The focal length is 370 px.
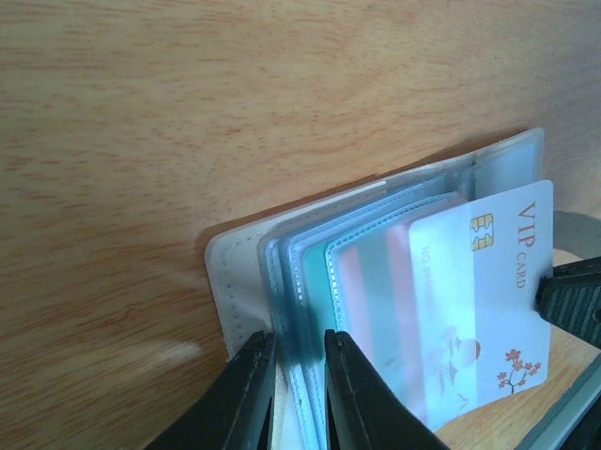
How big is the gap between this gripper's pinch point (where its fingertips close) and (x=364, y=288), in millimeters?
25

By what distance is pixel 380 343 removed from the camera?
11.0cm

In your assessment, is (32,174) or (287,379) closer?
(32,174)

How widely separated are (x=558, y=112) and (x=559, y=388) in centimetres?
19.3

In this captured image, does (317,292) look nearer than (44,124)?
No

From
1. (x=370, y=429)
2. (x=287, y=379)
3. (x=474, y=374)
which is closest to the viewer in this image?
(x=370, y=429)

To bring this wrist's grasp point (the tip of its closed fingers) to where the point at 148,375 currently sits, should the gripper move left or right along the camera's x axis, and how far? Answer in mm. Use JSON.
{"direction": "left", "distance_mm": 34}

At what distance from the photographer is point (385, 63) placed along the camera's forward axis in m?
0.106

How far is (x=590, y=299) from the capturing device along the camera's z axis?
117 millimetres

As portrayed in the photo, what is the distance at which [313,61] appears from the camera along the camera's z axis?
92mm

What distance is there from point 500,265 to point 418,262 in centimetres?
3.4

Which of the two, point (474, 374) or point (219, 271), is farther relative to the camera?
point (474, 374)

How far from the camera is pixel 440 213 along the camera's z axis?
10.9 cm

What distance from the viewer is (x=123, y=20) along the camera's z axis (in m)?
0.067

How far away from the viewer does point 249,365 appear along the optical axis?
74mm

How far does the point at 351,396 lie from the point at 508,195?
0.085m

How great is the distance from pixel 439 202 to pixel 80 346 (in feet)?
0.334

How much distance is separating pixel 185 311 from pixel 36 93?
52mm

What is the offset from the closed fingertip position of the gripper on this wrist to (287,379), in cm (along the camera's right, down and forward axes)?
(-0.3, 0.9, 0.4)

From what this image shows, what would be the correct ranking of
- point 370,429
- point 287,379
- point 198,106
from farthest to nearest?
point 287,379 > point 198,106 > point 370,429

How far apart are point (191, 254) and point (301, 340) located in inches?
1.47

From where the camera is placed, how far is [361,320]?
0.341 feet

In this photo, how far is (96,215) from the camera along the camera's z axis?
0.232 feet

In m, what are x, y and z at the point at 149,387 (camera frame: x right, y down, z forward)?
(-0.034, 0.038, 0.083)

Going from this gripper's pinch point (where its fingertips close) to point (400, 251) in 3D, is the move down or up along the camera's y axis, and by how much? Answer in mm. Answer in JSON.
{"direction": "up", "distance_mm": 25}

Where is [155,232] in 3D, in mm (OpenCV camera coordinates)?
(-30, 2, 78)

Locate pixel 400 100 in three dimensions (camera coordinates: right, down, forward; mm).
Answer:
(31, -37, 112)
